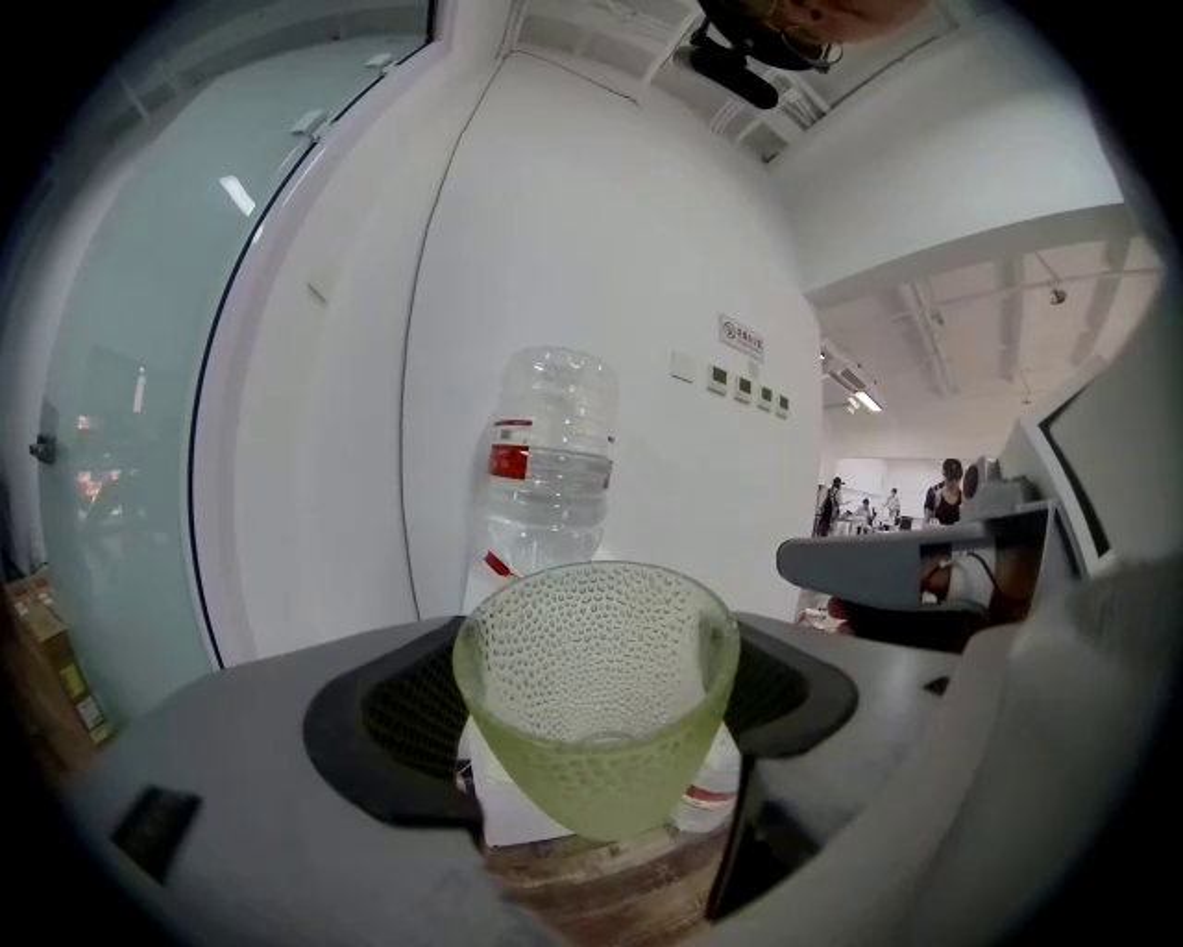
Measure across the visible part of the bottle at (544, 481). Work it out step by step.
Real span ≈ 22.5 cm
Endpoints: (488, 473), (607, 491)
Apparent span = sqrt((607 - 488)^2 + (491 - 473)^2) = 120 px
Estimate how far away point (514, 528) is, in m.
0.47
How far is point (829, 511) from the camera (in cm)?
492.4
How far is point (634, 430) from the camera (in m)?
0.81
